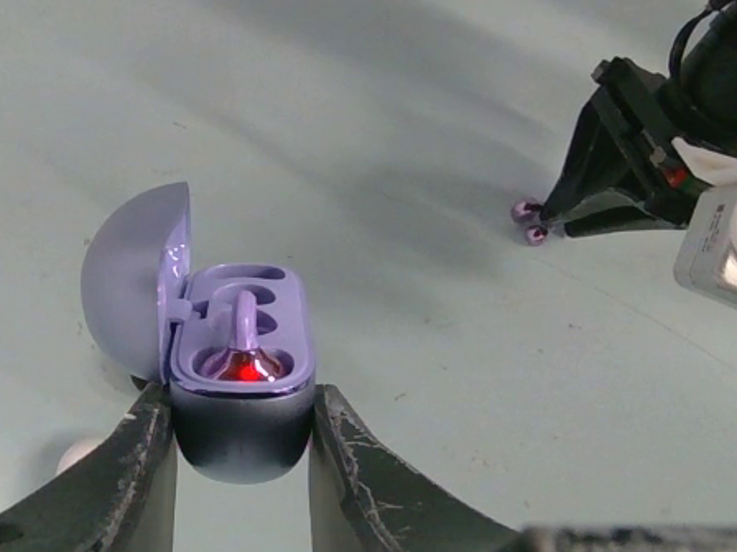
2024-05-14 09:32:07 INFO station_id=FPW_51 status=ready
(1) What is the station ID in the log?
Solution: The station ID is FPW_51.
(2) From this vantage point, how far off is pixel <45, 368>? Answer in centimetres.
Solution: The depth is 38.2 centimetres.
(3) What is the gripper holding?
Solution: The gripper is holding an open purple earbud case.
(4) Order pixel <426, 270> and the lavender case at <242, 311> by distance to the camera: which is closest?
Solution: Should be the lavender case at <242, 311>.
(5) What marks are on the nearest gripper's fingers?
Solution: Pale scratches and scuffs
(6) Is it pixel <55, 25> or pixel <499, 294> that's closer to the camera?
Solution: Pixel <499, 294> is closer to the camera.
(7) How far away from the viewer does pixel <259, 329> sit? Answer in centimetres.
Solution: Estimated at 13.8 centimetres.
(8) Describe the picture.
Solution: A gripper holds an open purple earbud case with one earbud in it above a pale surface, while another black gripper at the upper right is near a small shiny purple item.
